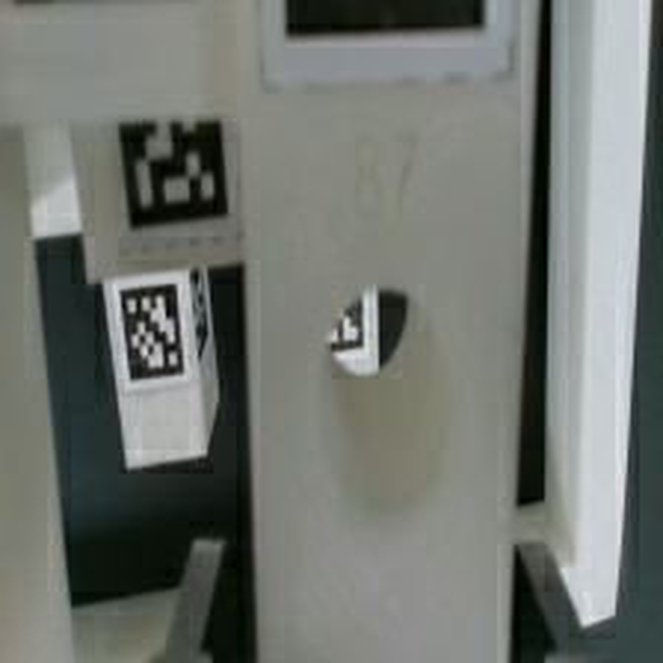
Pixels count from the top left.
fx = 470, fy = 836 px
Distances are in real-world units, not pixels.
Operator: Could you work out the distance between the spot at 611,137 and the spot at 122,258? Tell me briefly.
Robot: Around 163 millimeters.
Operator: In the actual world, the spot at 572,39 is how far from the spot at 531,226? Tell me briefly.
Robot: 46 millimeters
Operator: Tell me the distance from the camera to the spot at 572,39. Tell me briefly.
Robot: Looks like 176 millimeters.
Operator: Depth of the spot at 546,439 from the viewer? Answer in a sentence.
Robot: It's 224 millimeters away.
